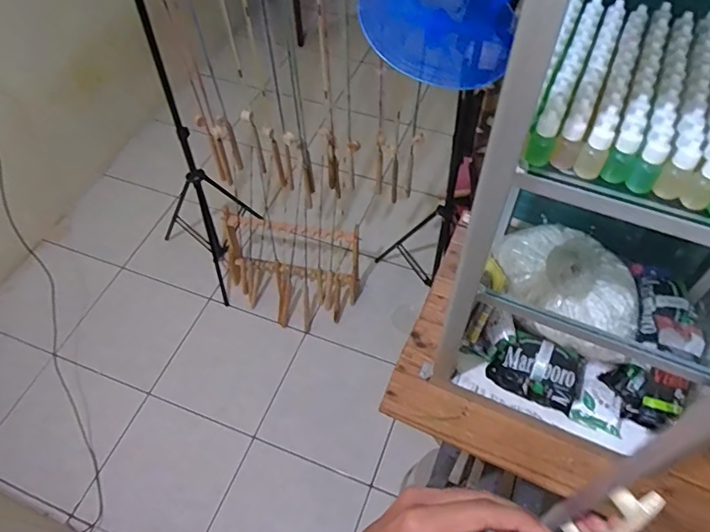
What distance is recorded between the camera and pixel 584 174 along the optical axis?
468mm

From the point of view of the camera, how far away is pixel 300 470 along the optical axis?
4.995 ft

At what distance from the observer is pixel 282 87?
1.293 m

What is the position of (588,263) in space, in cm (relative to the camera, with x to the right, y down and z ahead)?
(33.7, -0.4, 73.5)

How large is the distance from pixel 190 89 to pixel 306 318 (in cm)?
82.7

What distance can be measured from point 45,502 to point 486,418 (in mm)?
1348

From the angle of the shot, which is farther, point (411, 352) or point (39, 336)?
point (39, 336)

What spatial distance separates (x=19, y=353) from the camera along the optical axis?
5.584ft

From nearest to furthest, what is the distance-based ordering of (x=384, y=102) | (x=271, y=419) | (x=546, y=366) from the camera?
(x=546, y=366)
(x=384, y=102)
(x=271, y=419)

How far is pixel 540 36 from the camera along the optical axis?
361mm

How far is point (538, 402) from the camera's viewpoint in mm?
767

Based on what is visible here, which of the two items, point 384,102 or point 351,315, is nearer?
point 384,102

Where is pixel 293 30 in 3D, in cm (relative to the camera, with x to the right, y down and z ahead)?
(-13.9, -52.9, 114.5)

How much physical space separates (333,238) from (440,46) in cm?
103.8

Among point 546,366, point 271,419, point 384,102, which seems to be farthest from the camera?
point 271,419

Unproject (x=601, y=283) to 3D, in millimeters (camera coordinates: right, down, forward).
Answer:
(361, 25, 746)

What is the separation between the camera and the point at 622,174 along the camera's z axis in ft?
1.511

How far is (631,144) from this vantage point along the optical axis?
0.439 meters

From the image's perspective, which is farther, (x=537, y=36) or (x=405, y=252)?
(x=405, y=252)

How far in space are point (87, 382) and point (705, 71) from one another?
178.4 cm

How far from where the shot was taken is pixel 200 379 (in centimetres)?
168.7

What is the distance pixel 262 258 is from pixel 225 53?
2.438ft

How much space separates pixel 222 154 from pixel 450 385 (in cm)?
100.1
